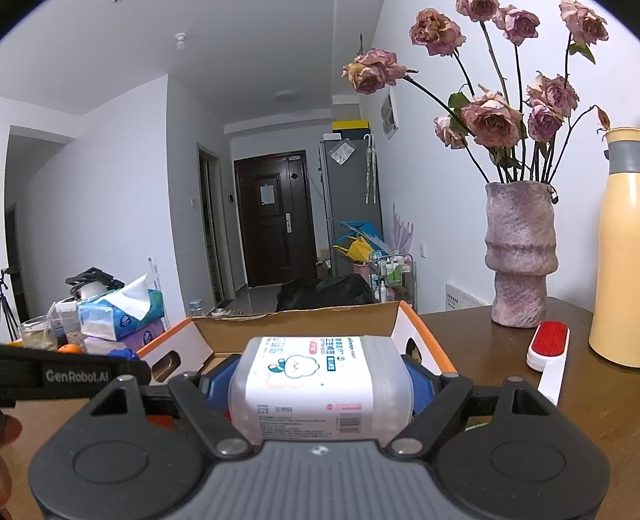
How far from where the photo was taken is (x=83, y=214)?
2377 mm

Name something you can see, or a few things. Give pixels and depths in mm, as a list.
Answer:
- white plastic wipes box (320, 376): 119 mm

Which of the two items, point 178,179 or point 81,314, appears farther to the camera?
point 178,179

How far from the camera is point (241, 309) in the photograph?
354.3cm

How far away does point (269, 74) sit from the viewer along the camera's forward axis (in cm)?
271.4

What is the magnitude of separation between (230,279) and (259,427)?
4.037 m

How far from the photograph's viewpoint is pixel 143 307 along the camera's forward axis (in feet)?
1.401

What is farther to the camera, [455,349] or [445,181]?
[445,181]

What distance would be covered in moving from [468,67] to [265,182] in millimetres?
4094

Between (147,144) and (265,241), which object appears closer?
(147,144)

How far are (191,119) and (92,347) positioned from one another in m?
3.454

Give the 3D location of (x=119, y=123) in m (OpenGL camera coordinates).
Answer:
(-2.101, 1.721, -2.211)

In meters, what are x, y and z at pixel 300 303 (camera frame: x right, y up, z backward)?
(-0.107, -0.075, -1.535)

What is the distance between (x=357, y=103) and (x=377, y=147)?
3.674ft

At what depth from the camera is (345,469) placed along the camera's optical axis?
4.9 cm

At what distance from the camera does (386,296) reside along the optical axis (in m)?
1.999

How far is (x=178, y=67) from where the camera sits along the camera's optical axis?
6.893 feet

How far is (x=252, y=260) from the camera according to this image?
4.774 m
